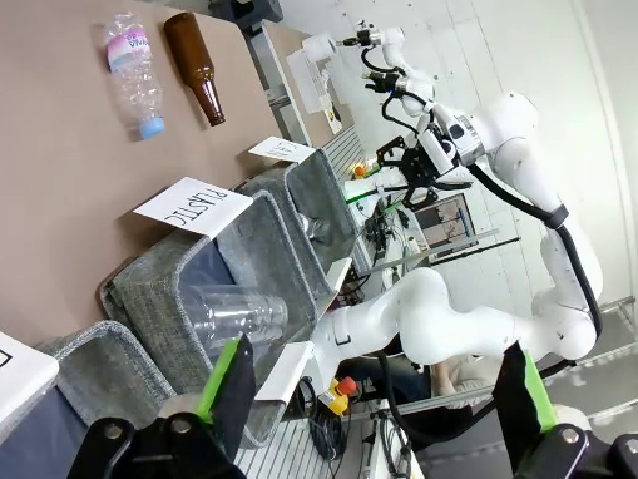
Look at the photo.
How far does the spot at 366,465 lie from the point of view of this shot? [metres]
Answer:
1.156 m from the camera.
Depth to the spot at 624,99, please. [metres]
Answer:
Maybe 2.358 m.
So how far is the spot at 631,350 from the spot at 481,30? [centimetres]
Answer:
Around 267.1 cm, point to point.
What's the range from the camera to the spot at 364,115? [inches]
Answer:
It's 111.8 in away.
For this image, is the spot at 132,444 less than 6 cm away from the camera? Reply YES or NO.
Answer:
NO
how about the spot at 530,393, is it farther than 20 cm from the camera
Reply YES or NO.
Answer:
NO
